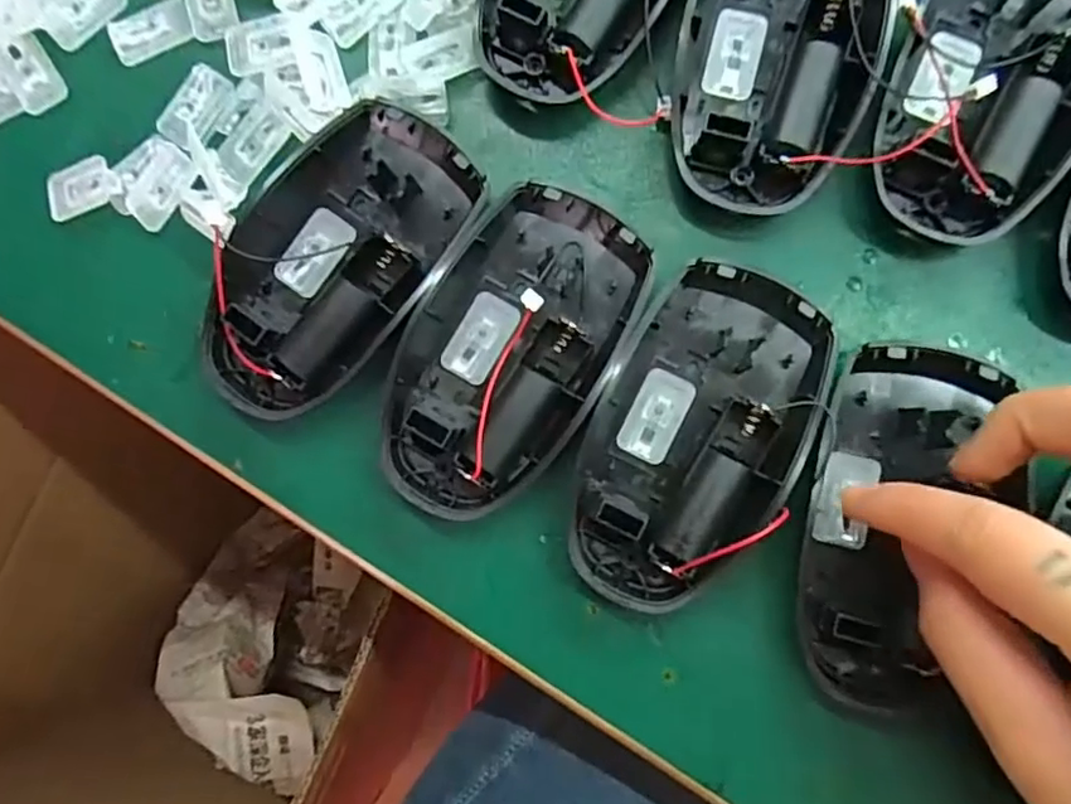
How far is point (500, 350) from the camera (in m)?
0.212
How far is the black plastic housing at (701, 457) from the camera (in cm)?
21.8
